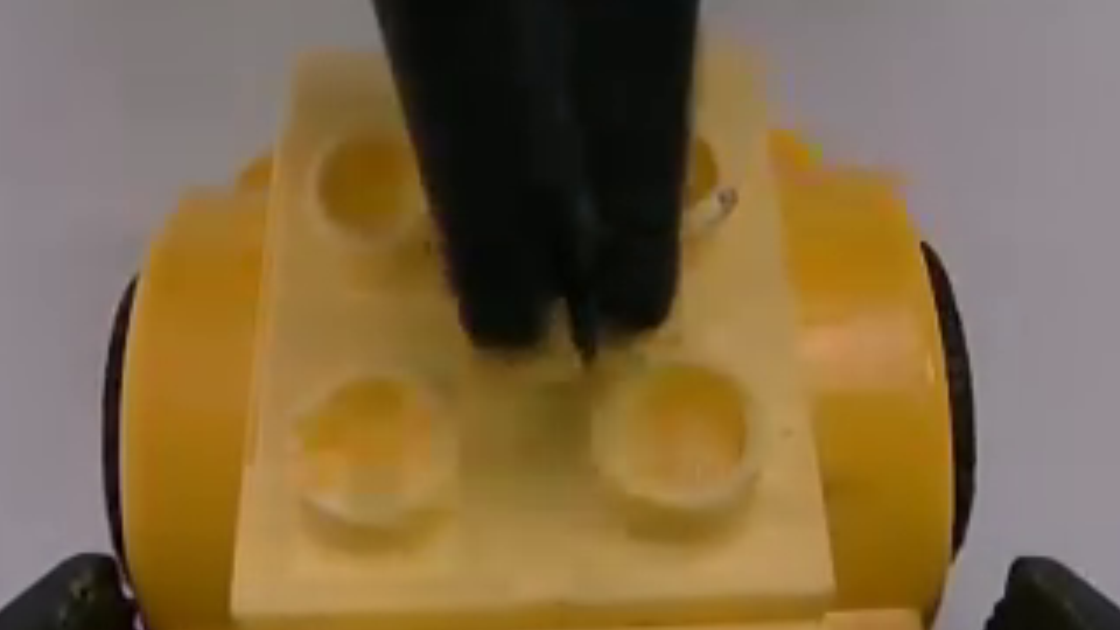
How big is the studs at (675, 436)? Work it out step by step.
Physical span ≈ 1.0 cm
Edges: (675, 358), (675, 533)
Apparent span = 533 − 358 = 175 px
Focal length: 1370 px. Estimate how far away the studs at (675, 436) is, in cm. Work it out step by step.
Depth = focal length × physical span / apparent span = 1370 × 1.0 / 175 = 7.8 cm
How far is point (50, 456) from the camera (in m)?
0.120
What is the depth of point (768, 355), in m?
0.081
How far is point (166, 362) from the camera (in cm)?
9.2
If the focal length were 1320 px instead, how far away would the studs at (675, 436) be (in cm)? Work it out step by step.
Depth = focal length × physical span / apparent span = 1320 × 1.0 / 175 = 7.5 cm
